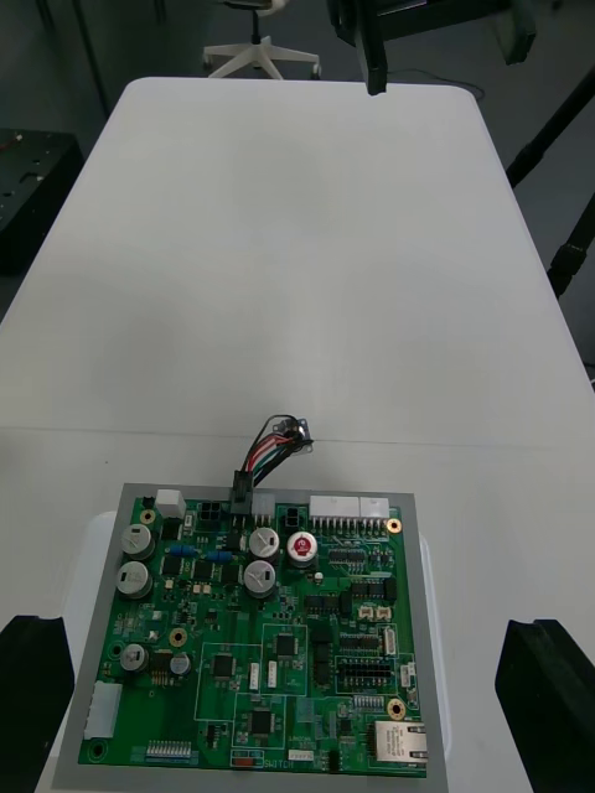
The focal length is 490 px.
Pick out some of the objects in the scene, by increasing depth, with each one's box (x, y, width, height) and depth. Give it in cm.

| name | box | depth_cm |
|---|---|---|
| green circuit board | [79, 498, 349, 280] | 25.9 |
| wire cable connector | [231, 470, 23, 45] | 30.7 |
| black tripod | [507, 67, 88, 232] | 94.2 |
| white office chair | [203, 0, 118, 79] | 265.5 |

